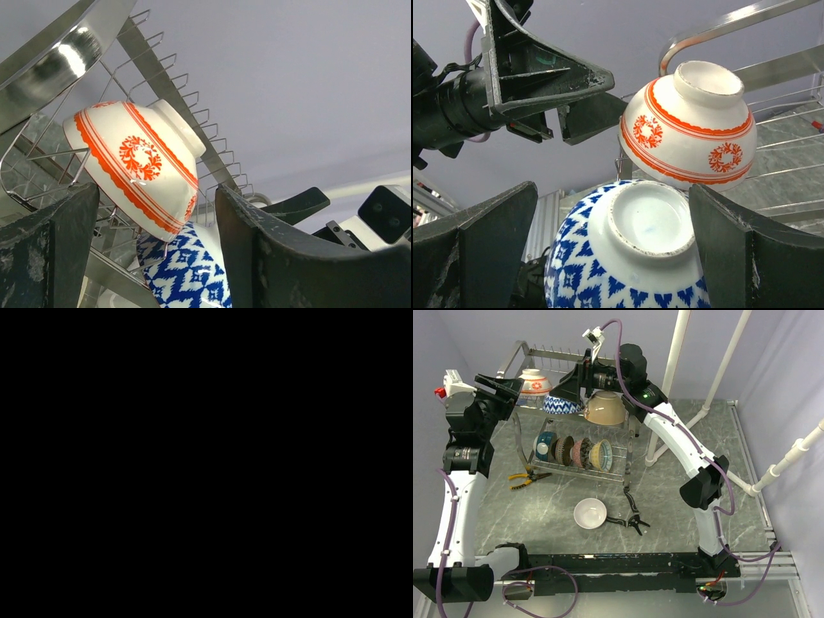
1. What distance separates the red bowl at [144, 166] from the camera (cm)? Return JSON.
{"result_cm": 15.6}
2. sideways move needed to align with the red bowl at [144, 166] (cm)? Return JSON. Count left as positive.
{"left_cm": 0.7}
